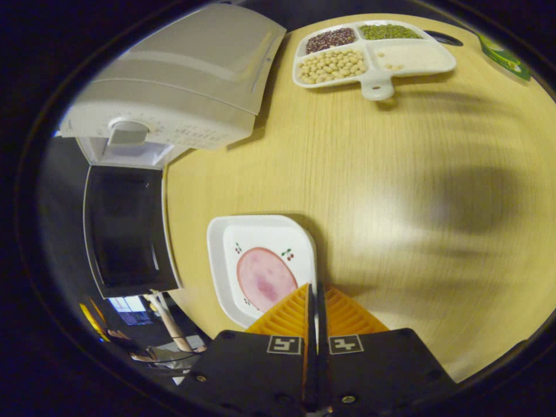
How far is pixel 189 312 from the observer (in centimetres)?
40.6

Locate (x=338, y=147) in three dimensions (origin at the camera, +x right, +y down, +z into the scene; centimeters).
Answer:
(4.5, -5.4, 13.1)

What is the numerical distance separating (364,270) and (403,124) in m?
0.12

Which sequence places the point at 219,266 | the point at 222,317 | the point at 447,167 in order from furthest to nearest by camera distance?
the point at 222,317, the point at 219,266, the point at 447,167

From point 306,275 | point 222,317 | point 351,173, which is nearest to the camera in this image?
point 351,173

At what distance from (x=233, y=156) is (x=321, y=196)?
135 millimetres

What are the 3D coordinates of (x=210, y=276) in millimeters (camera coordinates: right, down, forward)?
(-114, 122, 269)

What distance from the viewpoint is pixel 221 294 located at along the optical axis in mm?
209

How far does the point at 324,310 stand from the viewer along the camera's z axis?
0.310 feet

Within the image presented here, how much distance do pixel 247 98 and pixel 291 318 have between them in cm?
21.4

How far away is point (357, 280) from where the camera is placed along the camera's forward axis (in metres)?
0.12

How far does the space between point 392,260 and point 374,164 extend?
0.08m

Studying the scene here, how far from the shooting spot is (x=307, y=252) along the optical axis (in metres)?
0.14

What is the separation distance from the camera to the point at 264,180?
0.598ft

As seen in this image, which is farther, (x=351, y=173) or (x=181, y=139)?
(x=181, y=139)

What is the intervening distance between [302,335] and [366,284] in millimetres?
70

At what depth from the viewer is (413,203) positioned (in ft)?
0.31

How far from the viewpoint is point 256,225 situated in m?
0.18

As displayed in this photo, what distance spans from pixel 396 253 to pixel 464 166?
0.277ft

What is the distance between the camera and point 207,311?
12.09 inches

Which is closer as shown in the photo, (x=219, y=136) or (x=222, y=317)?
(x=219, y=136)

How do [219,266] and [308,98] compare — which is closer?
[308,98]

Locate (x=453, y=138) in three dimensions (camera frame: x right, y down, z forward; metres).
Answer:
(0.113, -0.056, 0.072)
